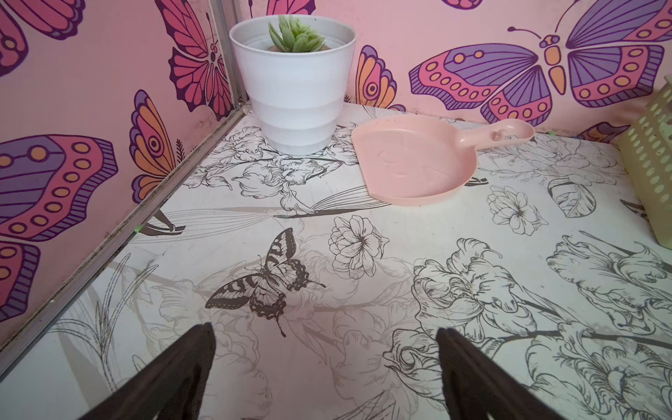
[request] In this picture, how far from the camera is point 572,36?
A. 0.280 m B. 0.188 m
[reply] A
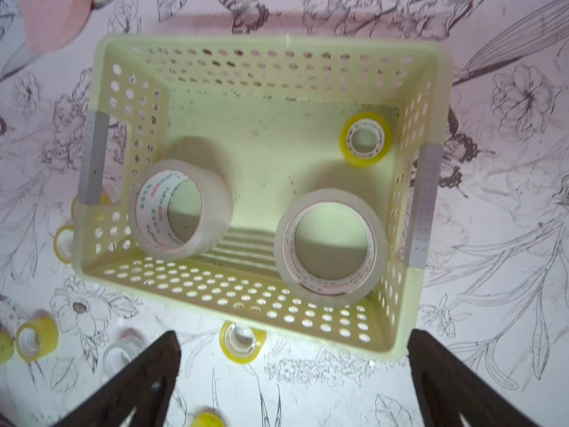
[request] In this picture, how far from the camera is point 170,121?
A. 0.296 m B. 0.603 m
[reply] A
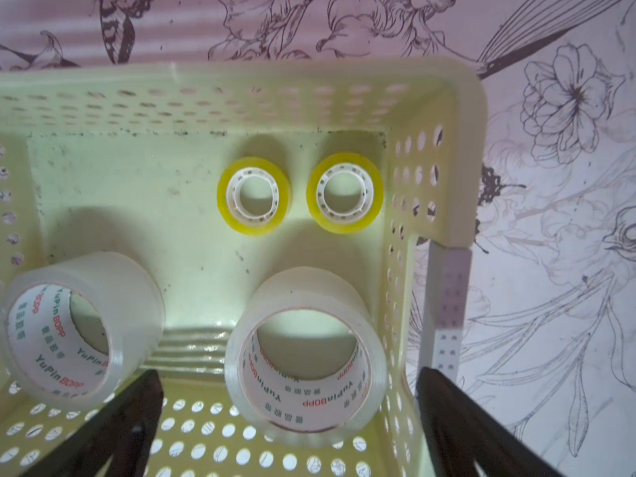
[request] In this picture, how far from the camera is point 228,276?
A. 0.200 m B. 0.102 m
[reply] A
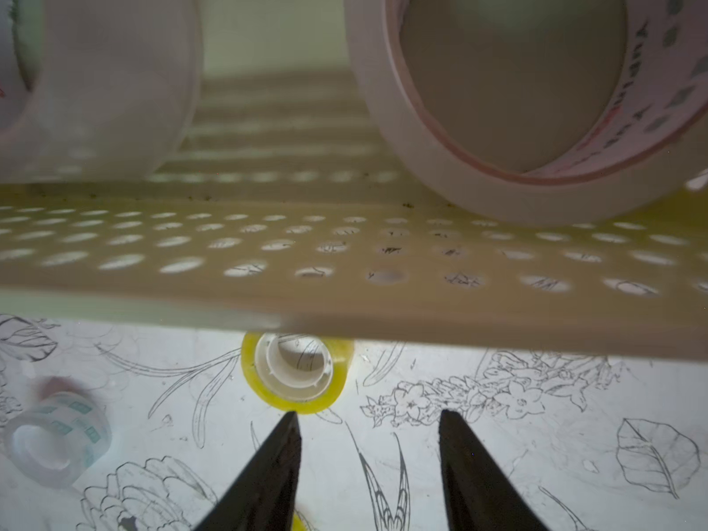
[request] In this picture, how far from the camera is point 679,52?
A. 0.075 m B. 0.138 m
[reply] A
